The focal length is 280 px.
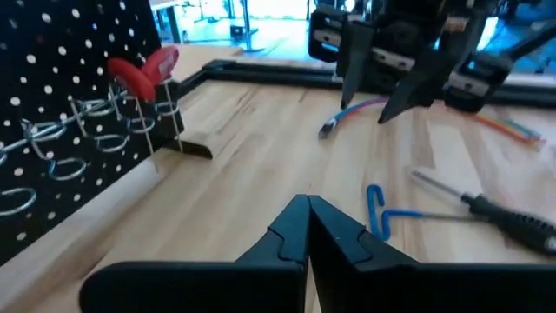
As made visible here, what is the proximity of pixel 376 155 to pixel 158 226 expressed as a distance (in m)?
0.28

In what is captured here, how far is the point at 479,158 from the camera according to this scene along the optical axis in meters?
0.37

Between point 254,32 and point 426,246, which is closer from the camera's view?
point 426,246

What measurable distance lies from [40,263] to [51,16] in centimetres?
21.9

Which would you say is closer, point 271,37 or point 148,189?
point 148,189

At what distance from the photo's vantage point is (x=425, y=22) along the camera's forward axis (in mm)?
254

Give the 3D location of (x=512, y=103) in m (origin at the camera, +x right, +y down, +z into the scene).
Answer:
(0.405, -0.096, 0.484)

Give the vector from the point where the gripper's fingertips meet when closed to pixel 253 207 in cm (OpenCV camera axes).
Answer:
(-4.0, 3.4, 20.2)

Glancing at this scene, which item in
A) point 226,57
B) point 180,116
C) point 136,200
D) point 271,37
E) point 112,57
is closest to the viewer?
point 112,57

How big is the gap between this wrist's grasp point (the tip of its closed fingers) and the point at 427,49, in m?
0.21

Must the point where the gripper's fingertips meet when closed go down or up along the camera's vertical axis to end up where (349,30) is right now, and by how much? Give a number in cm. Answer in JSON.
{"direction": "up", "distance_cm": 13.8}

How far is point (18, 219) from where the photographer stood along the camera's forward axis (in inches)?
9.31

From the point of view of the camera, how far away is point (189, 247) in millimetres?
270

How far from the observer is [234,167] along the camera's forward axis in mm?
371

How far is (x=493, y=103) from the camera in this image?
49.3cm

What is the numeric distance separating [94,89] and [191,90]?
33.4 centimetres

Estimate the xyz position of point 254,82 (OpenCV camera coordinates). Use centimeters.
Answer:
(-5.8, -16.9, 61.8)

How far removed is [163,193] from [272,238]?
0.30m

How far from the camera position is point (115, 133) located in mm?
294

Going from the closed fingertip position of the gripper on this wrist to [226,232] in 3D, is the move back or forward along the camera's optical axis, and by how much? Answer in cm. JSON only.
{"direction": "forward", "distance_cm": 17.4}

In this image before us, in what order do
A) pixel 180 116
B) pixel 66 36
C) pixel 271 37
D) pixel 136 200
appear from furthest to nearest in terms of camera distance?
pixel 271 37 > pixel 180 116 > pixel 136 200 > pixel 66 36

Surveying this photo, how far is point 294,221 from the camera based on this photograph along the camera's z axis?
80 millimetres

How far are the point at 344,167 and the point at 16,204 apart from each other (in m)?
0.33

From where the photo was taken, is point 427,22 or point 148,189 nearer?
point 427,22

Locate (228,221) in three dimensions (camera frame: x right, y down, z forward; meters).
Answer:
(-0.054, 0.065, 0.295)

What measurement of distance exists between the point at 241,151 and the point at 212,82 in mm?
303

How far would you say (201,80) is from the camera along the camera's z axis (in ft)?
2.07
